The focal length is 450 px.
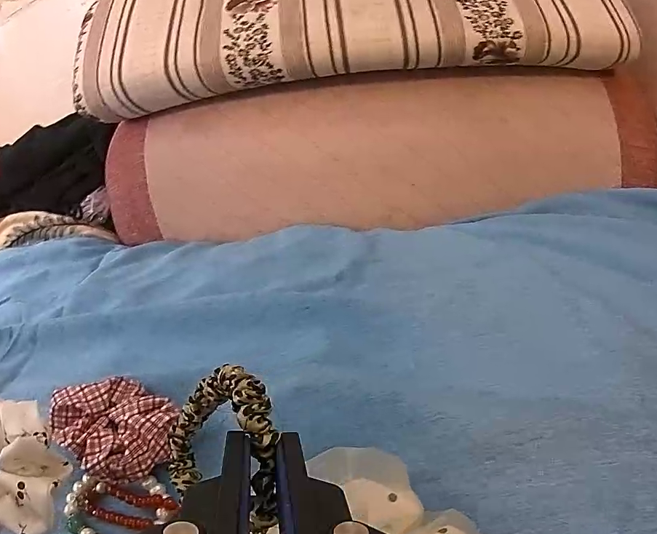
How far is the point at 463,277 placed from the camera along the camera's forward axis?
1.256 feet

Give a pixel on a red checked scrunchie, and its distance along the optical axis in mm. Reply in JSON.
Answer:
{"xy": [111, 422], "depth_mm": 241}

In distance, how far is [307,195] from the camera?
54.1 centimetres

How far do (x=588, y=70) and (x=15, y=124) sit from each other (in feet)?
3.64

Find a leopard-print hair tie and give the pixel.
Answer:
(220, 394)

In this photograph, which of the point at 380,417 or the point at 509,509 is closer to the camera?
the point at 509,509

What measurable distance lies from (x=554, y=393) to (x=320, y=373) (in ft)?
0.51

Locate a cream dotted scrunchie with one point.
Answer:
[379, 524]

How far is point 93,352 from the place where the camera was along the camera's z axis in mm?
346

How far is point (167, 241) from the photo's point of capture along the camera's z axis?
0.57m

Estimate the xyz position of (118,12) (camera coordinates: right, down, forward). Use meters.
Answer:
(-0.278, -0.381, 0.519)

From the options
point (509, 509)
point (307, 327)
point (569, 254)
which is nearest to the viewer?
point (509, 509)

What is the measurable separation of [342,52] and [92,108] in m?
0.33

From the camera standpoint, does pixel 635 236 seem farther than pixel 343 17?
No

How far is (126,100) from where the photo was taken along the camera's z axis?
50.4 cm

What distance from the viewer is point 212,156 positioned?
1.782 feet

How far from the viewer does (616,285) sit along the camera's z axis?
0.34 metres

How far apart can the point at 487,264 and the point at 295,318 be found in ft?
0.60

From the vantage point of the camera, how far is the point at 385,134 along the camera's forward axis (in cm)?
51.3

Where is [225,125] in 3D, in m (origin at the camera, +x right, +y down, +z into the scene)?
(-0.124, -0.181, 0.536)
